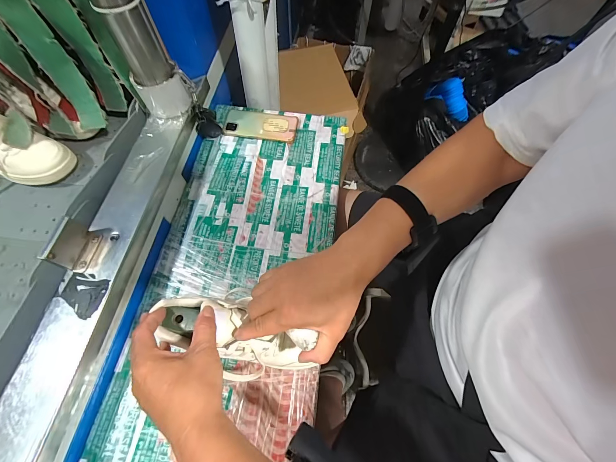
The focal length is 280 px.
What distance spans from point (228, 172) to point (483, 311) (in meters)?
0.515

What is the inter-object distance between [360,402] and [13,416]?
510 mm

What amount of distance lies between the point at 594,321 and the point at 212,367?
1.114 feet

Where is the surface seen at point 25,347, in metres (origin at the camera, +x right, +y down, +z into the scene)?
(-0.386, 0.159, 0.386)

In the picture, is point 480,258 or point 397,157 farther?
point 397,157

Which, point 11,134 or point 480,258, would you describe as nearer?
point 480,258

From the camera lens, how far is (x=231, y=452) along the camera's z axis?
0.234 meters

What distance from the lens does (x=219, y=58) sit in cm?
68.0

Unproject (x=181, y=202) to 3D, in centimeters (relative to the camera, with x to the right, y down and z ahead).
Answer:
(-25.6, -5.8, 57.3)

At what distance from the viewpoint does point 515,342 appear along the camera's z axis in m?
0.279

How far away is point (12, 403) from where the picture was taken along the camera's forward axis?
0.355 metres

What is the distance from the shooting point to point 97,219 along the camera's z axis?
46.7 centimetres

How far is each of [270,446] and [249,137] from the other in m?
0.580

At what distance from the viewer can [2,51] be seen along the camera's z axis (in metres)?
0.444

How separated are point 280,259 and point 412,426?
32.5 centimetres

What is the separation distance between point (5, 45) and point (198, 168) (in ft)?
1.086

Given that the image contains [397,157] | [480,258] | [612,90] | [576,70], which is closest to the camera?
[612,90]

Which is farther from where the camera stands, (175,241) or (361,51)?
(361,51)

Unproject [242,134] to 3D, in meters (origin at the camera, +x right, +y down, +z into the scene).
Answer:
(-0.148, -0.218, 0.640)

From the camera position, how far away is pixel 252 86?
68.8 centimetres

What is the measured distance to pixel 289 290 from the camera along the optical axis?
0.311 m

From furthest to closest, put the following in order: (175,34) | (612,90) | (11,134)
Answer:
1. (175,34)
2. (11,134)
3. (612,90)

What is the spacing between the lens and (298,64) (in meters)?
1.139
